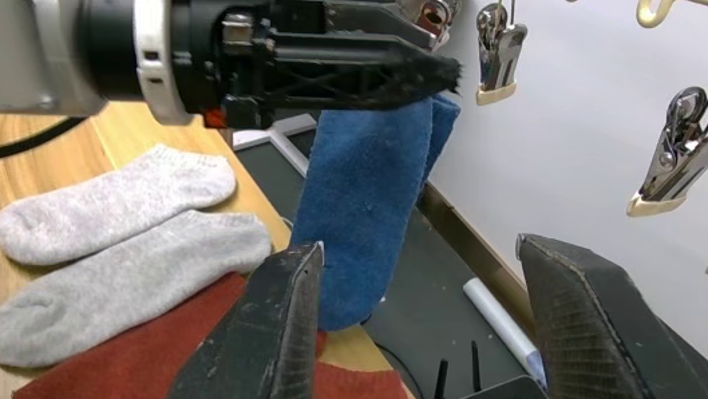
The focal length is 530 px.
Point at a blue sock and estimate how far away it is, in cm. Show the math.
Position in the image: (372, 160)
Endpoints: (305, 182), (406, 223)
Size in pixels = sqrt((406 - 305)^2 + (223 - 182)^2) = 109 px
Real size: about 6.3 cm
Depth = focal length * real size / size in pixels = 530 * 6.3 / 109 = 30.6 cm
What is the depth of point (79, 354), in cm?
29.6
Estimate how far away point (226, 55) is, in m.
0.19
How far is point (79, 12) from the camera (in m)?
0.19
